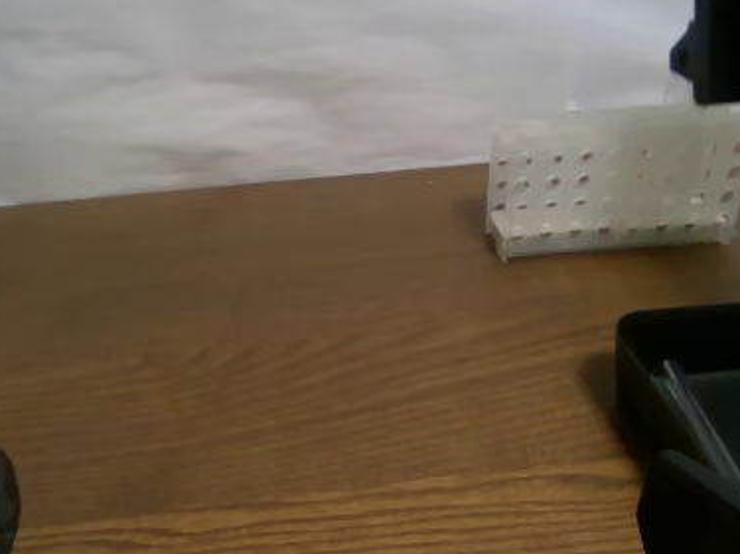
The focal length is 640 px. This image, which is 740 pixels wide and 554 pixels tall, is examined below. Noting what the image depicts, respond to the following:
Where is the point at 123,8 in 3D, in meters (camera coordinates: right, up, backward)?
(-0.213, 0.231, -0.528)

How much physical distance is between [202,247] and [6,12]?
0.265 meters

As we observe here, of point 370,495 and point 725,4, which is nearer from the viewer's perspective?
point 370,495

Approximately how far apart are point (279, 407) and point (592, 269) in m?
0.256

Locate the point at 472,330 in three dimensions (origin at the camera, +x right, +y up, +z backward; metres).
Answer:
(0.065, -0.034, -0.419)

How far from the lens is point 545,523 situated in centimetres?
29.5

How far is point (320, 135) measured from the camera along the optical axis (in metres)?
0.615

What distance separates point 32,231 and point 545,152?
1.446 feet

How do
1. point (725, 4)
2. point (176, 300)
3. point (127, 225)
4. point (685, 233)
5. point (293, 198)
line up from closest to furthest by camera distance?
point (725, 4) < point (176, 300) < point (685, 233) < point (127, 225) < point (293, 198)

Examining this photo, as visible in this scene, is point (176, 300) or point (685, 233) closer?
point (176, 300)

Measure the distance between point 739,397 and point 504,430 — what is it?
130mm

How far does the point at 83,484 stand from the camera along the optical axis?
1.033 ft

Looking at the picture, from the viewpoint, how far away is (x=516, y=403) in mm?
361

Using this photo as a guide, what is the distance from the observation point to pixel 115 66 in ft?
1.811

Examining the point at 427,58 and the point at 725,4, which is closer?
the point at 725,4

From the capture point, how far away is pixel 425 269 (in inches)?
19.04

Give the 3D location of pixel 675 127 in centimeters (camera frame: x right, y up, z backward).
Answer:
(21.3, 10.5, -45.9)

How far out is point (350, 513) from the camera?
29.9 centimetres

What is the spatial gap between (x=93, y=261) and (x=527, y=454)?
1.198 feet

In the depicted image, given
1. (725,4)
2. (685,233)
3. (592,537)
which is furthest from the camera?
(685,233)

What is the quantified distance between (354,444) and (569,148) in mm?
259

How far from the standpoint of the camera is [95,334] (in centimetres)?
42.2

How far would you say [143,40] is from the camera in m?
0.544
